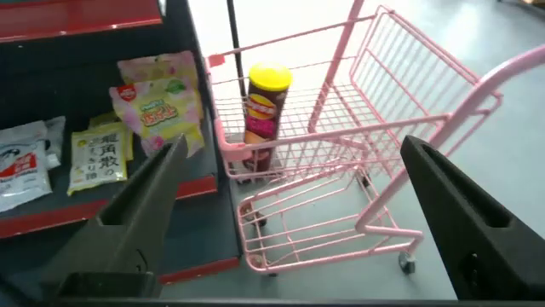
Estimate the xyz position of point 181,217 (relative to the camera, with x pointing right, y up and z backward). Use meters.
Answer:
(-0.322, -0.233, -1.011)

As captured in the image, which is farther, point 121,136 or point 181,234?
point 181,234

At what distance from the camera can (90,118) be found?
0.802 meters

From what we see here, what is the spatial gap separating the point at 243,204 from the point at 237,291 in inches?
11.64

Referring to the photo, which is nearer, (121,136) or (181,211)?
(121,136)

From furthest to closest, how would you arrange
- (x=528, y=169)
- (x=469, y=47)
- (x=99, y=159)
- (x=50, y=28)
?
(x=469, y=47)
(x=528, y=169)
(x=99, y=159)
(x=50, y=28)

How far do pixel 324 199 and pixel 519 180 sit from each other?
3.226ft

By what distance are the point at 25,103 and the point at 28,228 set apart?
12.94 inches

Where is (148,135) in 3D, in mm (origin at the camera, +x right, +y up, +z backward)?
(-279, 42, -638)

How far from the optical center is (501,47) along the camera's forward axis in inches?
84.55

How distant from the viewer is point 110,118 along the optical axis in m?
0.783

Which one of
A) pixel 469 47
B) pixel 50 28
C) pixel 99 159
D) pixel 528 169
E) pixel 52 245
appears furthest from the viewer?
pixel 469 47

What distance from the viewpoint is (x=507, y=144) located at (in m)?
1.490

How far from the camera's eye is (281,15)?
2.412 meters

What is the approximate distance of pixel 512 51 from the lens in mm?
2101

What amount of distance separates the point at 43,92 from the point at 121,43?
0.255 m

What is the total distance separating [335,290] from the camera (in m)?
1.017

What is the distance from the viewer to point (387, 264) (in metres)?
1.078

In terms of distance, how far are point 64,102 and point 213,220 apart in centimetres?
57.3

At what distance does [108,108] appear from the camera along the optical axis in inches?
31.33

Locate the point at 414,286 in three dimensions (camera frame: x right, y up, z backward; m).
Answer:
(0.531, -0.490, -1.030)

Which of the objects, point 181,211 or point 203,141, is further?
point 181,211

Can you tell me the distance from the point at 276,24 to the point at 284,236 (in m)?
1.864
